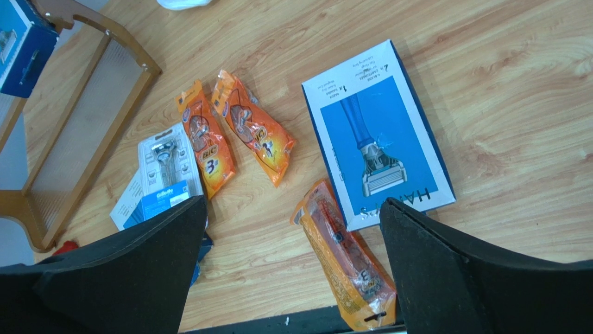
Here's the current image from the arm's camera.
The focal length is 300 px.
The distance between the camera and the spot at (x=29, y=256) comes out to 73.9 centimetres.
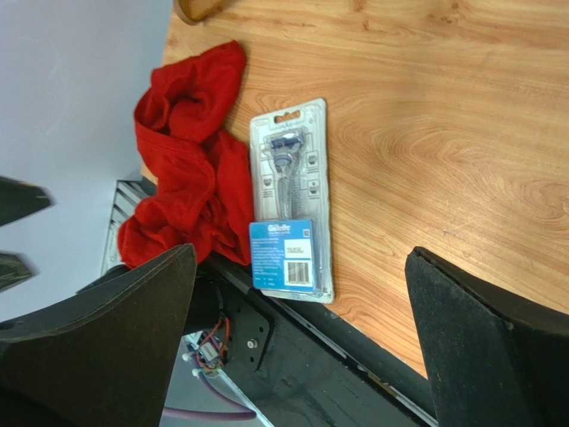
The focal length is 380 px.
The distance between the camera and the spot at (x=281, y=128) comes out to 40.3 centimetres.
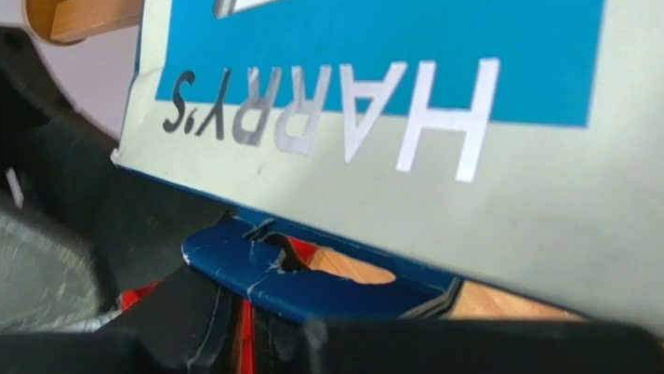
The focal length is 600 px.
The distance between the camera and the spot at (x=561, y=0) comes out to 5.6 centimetres.
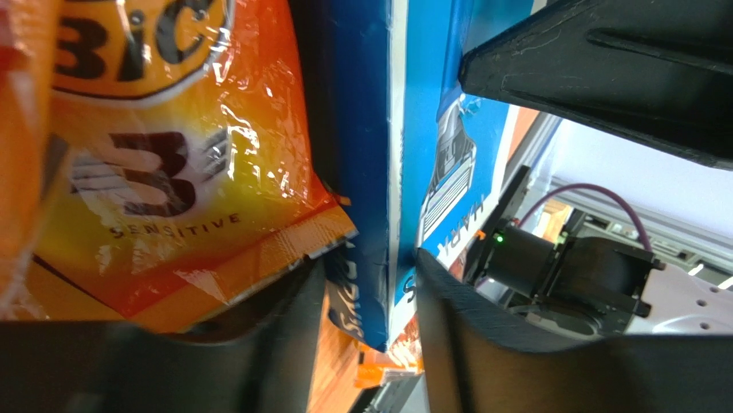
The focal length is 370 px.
The distance between the camera and the spot at (x=371, y=297) comes out to 12.9 centimetres.
